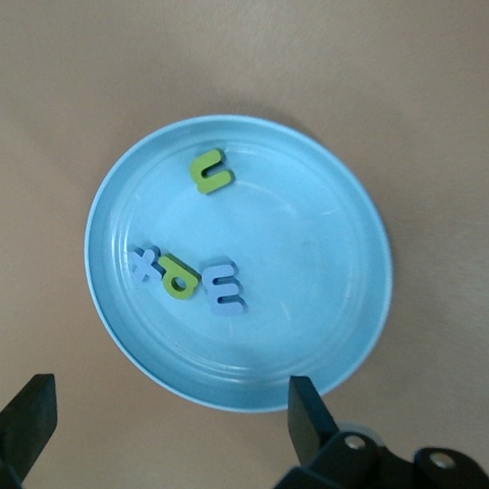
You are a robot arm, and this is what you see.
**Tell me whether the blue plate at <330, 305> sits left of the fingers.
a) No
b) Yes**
a

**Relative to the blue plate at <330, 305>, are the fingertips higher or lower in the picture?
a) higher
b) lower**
b

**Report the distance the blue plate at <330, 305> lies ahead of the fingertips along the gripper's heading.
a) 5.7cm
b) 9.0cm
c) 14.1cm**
b

